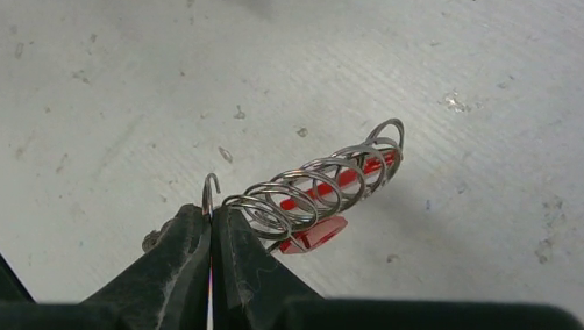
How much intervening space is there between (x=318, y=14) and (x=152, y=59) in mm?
102

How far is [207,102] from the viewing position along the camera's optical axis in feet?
0.942

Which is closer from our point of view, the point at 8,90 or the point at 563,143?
the point at 563,143

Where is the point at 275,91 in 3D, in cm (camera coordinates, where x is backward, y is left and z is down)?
(-27.7, 1.0, -4.0)

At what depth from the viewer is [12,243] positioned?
1.035 ft

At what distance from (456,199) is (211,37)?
158mm

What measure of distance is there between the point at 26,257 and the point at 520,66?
1.000 feet

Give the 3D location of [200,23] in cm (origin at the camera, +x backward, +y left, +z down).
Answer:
(-29.2, 5.4, -8.4)

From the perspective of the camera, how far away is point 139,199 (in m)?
0.293

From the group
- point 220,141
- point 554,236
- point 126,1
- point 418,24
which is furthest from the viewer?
point 126,1

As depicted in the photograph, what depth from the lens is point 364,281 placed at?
0.844 ft

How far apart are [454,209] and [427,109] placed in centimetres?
4.9

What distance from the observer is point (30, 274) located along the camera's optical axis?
310mm

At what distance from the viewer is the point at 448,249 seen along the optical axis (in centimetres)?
25.0

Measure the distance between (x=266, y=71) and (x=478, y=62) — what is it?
0.346 ft

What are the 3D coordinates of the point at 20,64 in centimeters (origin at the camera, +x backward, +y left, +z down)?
(-32.6, 18.8, -7.0)

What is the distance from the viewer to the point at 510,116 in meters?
0.248

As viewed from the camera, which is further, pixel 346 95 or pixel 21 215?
pixel 21 215

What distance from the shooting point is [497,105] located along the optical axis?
25.0cm

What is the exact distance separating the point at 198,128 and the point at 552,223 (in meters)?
0.180

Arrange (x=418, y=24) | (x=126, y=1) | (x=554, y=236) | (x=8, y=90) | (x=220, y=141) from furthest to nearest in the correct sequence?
(x=8, y=90) → (x=126, y=1) → (x=220, y=141) → (x=418, y=24) → (x=554, y=236)

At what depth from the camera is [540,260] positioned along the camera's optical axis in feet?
0.788

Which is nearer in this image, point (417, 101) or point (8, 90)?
point (417, 101)
